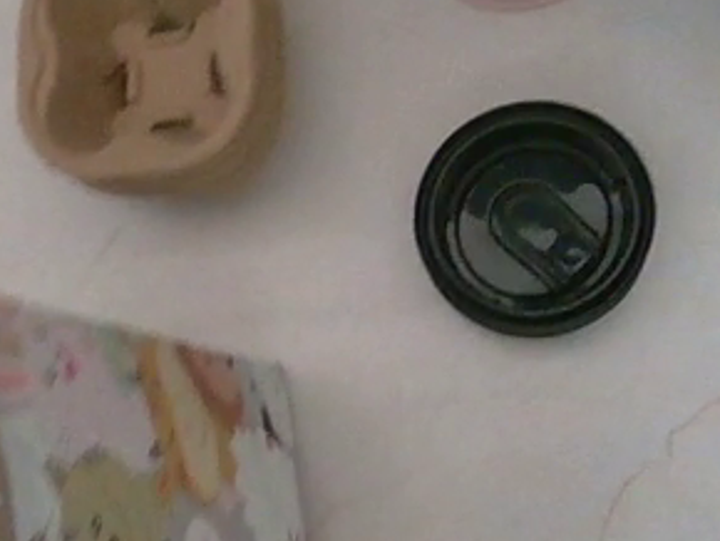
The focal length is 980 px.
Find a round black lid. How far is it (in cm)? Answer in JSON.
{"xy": [537, 204], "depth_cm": 39.0}
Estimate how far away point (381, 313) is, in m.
0.427
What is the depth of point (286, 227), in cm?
44.6
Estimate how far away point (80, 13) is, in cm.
42.3
